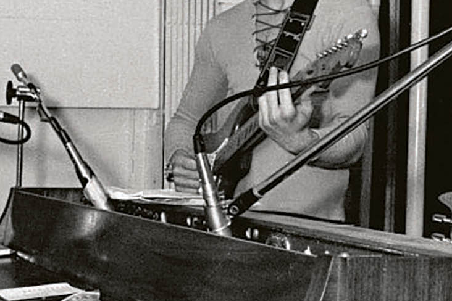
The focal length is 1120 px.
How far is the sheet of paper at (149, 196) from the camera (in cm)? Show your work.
Opposite edges: (107, 192), (203, 199)
Real size ≈ 23.5 cm
Size in pixels = √((203 − 107)² + (199 − 192)²) = 96 px
Distance = focal length × real size ÷ size in pixels = 1120 × 23.5 ÷ 96 = 274.2 cm
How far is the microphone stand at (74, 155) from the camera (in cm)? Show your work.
Opposite edges: (11, 65), (107, 211)
Real size ≈ 40.7 cm
Size in pixels = √((107 − 11)² + (211 − 65)²) = 175 px
Distance = focal length × real size ÷ size in pixels = 1120 × 40.7 ÷ 175 = 260.5 cm
